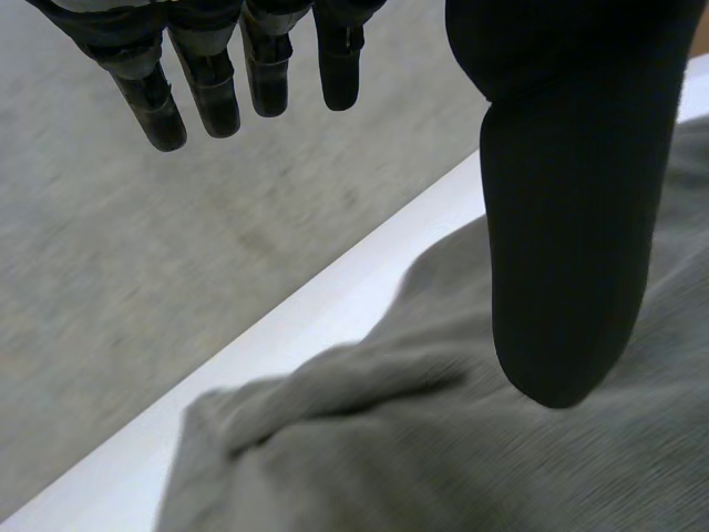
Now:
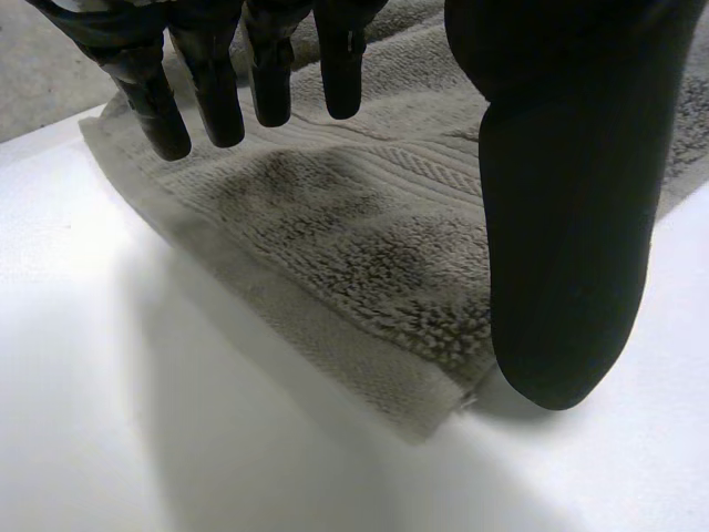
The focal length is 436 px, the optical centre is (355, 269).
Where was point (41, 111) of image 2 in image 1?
[148, 392]
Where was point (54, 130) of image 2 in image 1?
[158, 410]
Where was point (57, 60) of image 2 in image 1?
[157, 350]
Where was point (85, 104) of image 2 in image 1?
[180, 376]
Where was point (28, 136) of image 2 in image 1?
[140, 420]
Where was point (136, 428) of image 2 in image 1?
out of view
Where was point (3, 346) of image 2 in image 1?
out of view
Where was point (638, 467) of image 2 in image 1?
out of view
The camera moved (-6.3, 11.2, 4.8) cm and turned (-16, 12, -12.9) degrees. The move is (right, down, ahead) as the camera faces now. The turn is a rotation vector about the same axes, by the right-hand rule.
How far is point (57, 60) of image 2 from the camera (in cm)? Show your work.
Match in image 1: (157, 350)
Lens distortion: small
With the camera's turn undone = (157, 350) rotated by (16, -12, 12.9) degrees = (32, 167)
Shift in y = 167 - 60 = 107 px
Pixels from centre = 167 - 269 = -102 px
Depth = (focal length · move down - pixels from centre · move ahead) / shift = (436 · 11.2 - (-102) · 4.8) / 107 = (4883.2 - (-489.6)) / 107 = 5372.8 / 107 = 50.2 cm
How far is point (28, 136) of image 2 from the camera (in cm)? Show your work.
Match in image 1: (140, 420)
Lens distortion: small
With the camera's turn undone = (140, 420) rotated by (16, -12, 12.9) degrees = (6, 238)
Shift in y = 238 - 136 = 102 px
Pixels from centre = 238 - 269 = -31 px
Depth = (focal length · move down - pixels from centre · move ahead) / shift = (436 · 11.2 - (-31) · 4.8) / 102 = (4883.2 - (-148.8)) / 102 = 5032 / 102 = 49.3 cm
